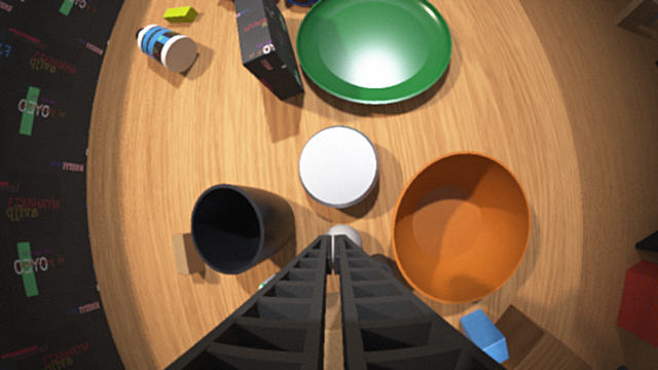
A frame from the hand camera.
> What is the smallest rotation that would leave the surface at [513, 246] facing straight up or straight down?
80 degrees
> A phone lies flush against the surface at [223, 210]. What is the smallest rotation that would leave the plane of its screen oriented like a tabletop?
87 degrees
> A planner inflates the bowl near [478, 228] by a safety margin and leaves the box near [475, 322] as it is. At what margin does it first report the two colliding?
5.2 cm
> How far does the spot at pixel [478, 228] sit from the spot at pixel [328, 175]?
17.9 cm
